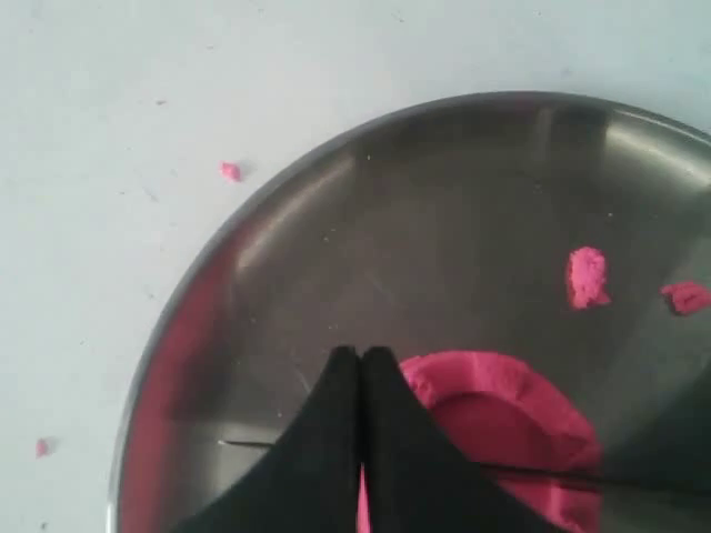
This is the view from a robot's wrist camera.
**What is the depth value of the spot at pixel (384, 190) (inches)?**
7.9

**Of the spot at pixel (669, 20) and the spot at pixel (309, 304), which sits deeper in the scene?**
spot at pixel (669, 20)

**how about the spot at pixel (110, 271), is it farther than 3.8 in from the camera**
Yes.

